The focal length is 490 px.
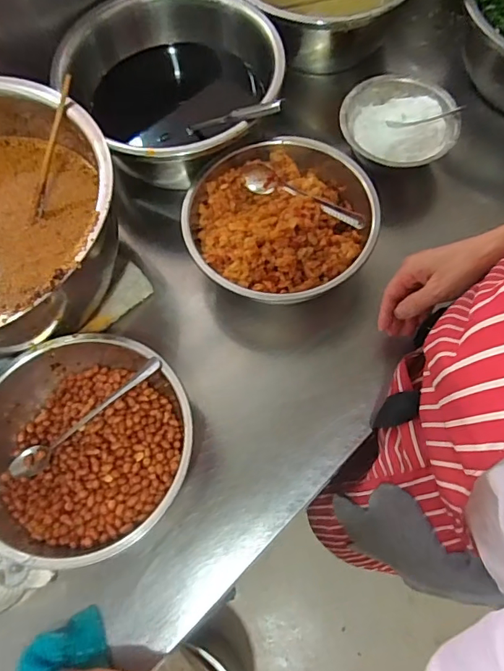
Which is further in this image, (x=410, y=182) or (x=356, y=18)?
(x=410, y=182)

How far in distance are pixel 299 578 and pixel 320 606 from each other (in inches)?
3.18

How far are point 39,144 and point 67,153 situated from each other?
34 mm

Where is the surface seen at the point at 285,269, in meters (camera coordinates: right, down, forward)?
(0.036, -0.069, 0.517)

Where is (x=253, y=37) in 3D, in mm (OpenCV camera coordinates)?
(4, -374, 640)

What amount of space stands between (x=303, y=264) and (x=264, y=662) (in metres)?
1.04

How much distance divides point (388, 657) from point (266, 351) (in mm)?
969

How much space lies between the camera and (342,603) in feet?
3.89

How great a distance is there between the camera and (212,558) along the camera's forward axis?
48.2 centimetres

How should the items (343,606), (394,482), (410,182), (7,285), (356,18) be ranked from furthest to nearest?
1. (343,606)
2. (410,182)
3. (356,18)
4. (7,285)
5. (394,482)

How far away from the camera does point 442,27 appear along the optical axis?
2.436ft

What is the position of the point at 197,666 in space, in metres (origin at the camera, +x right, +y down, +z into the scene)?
(-0.094, 0.574, 0.828)

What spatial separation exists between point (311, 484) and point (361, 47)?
0.60 m

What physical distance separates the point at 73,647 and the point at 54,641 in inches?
0.71

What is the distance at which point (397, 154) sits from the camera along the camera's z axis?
2.088 ft

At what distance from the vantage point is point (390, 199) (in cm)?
70.7

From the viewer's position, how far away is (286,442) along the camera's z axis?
523 mm

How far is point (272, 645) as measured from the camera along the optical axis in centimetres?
114.3

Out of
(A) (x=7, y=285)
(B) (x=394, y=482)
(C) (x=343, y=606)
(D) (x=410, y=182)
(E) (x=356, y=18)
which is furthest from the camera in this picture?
(C) (x=343, y=606)

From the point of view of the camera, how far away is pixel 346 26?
624mm

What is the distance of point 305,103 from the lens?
746mm

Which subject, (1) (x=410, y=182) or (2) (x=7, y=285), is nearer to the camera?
(2) (x=7, y=285)

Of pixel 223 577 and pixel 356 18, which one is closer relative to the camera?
pixel 223 577
